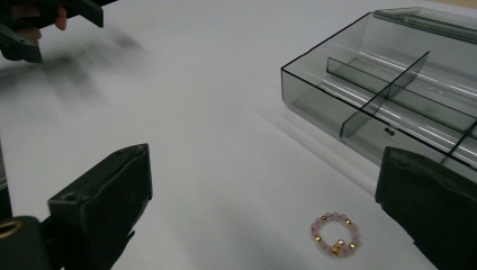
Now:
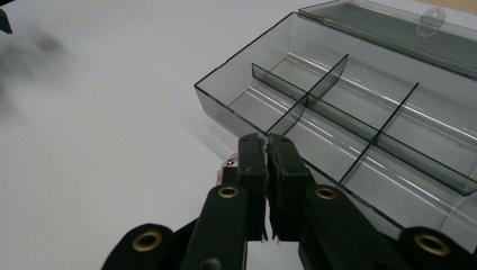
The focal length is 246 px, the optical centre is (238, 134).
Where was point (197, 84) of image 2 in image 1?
[284, 68]
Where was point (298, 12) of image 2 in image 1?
[375, 13]
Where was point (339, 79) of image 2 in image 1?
[415, 77]
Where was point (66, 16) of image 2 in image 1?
[141, 20]
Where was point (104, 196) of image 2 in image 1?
[183, 168]
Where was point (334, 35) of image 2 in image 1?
[415, 33]
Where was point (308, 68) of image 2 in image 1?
[382, 66]
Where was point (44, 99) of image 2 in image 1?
[123, 85]
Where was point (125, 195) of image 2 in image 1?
[204, 168]
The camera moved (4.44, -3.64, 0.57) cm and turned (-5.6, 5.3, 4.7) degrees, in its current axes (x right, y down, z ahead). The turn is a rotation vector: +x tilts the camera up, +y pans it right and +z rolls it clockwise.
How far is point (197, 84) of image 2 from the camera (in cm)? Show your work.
In image 1: (284, 68)
Lens distortion: small
With the camera's turn undone = (284, 68) rotated by (5.6, -5.3, -4.7) degrees = (255, 40)
Parallax in x = 255 - 197 = 58 px
Pixels from centre = 255 - 238 = 17 px
Depth = (focal length × move right - pixels from centre × move ahead) / parallax = (246 × 4.44 - 17 × 0.57) / 58 = (1092.24 - 9.69) / 58 = 1082.55 / 58 = 18.7 cm
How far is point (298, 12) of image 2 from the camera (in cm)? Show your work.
In image 1: (375, 13)
Lens distortion: small
With the camera's turn undone = (375, 13) rotated by (5.6, -5.3, -4.7) degrees = (342, -22)
Parallax in x = 342 - 298 = 44 px
Pixels from centre = 342 - 238 = 104 px
Depth = (focal length × move right - pixels from centre × move ahead) / parallax = (246 × 4.44 - 104 × 0.57) / 44 = (1092.24 - 59.28) / 44 = 1032.96 / 44 = 23.5 cm
